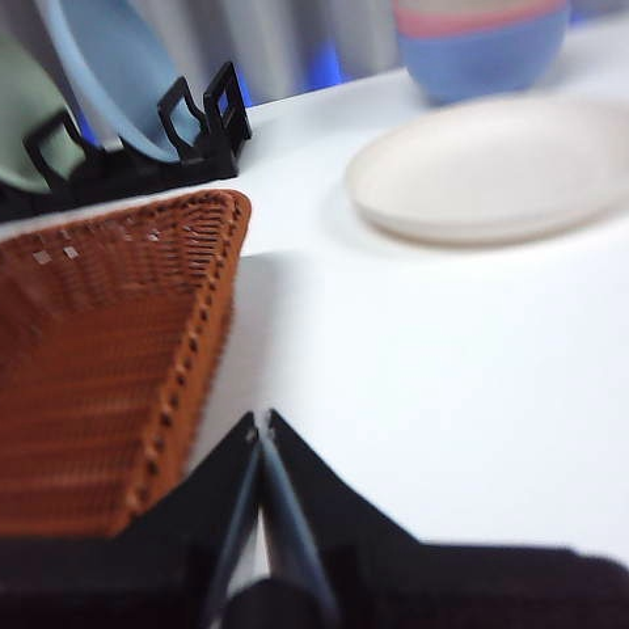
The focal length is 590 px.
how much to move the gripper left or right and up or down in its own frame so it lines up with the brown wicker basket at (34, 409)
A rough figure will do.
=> 13 cm left, then 10 cm down
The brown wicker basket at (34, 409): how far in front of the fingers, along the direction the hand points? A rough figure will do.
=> about 19 cm
